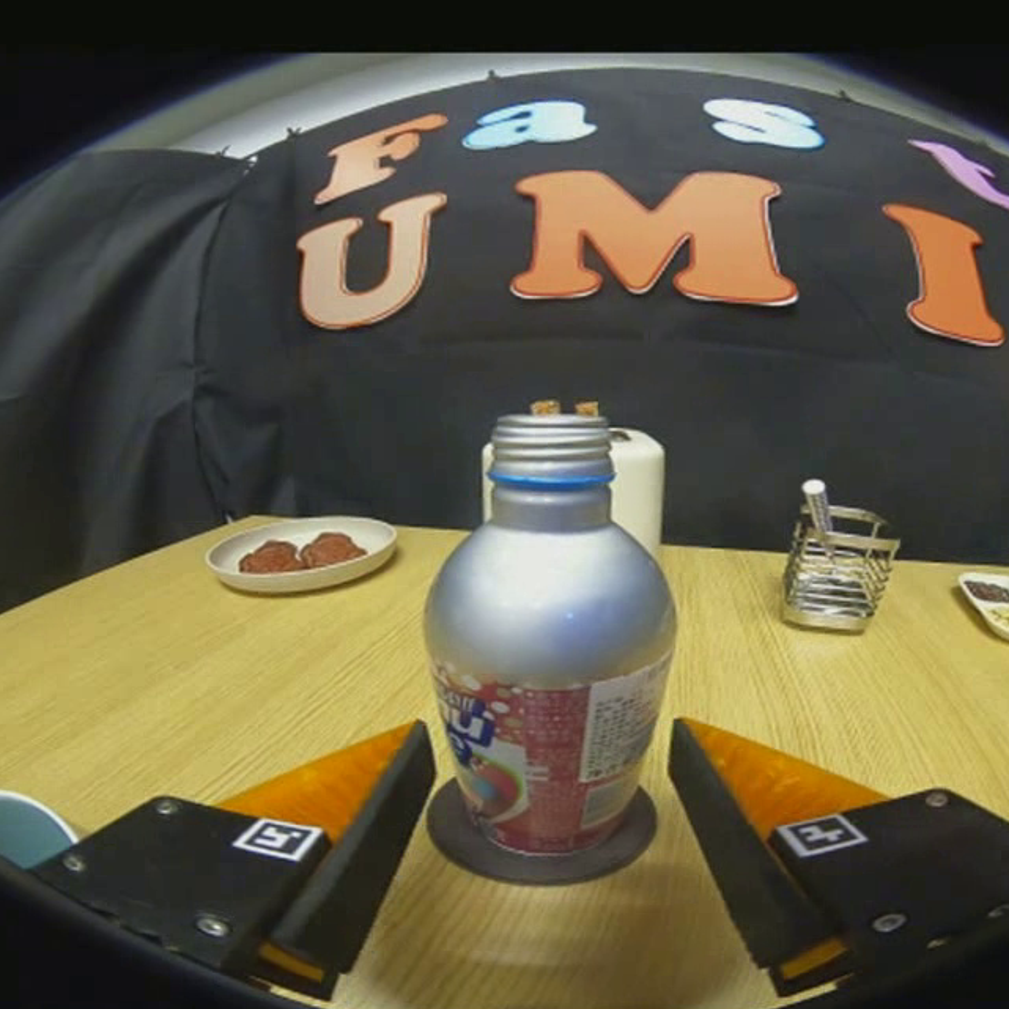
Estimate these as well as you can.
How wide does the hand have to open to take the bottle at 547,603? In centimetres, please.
6.1 cm.

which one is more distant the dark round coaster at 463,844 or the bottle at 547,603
The dark round coaster.

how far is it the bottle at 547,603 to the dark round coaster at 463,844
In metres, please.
0.130 m.

